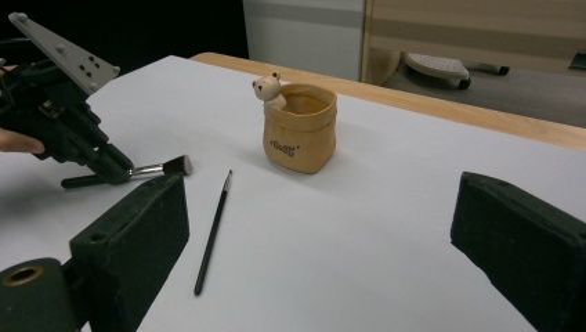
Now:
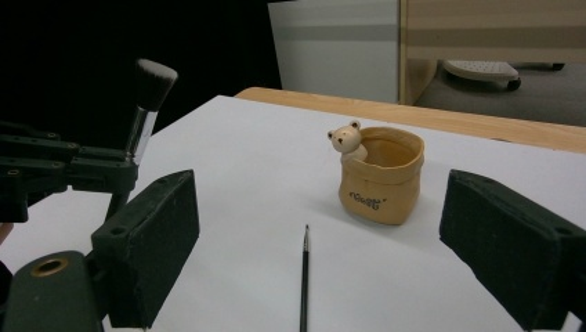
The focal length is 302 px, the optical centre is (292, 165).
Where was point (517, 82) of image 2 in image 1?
[467, 82]
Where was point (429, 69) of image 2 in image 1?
[391, 62]
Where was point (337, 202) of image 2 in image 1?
[263, 153]
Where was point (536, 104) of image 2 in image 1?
[481, 104]
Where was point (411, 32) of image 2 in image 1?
[375, 21]
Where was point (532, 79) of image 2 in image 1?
[481, 81]
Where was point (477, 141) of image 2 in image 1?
[398, 112]
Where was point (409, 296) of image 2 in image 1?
[307, 228]
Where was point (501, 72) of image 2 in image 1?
[454, 71]
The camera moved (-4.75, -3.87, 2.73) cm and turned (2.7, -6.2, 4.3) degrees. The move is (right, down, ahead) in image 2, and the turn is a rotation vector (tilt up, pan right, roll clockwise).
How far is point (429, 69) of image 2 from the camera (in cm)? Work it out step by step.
Same point in image 1: (391, 62)
Lens distortion: small
Without the rotation = (391, 62) rotated by (-2.7, 6.2, -4.3) degrees = (419, 65)
Shift in x = 419 − 429 = -10 px
Pixels from centre = 419 − 292 = 127 px
Depth = (focal length × move right − pixels from centre × move ahead) ÷ shift = (302 × (-4.75) − 127 × 2.73) ÷ (-10) = (-1434.5 − 346.71) ÷ (-10) = -1781.21 ÷ (-10) = 178.1 cm
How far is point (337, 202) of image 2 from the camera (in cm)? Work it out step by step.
Same point in image 1: (263, 153)
Lens distortion: small
Without the rotation = (263, 153) rotated by (-2.7, 6.2, -4.3) degrees = (295, 168)
Shift in x = 295 − 337 = -42 px
Pixels from centre = 295 − 292 = 3 px
Depth = (focal length × move right − pixels from centre × move ahead) ÷ shift = (302 × (-4.75) − 3 × 2.73) ÷ (-42) = (-1434.5 − 8.19) ÷ (-42) = -1442.69 ÷ (-42) = 34.3 cm
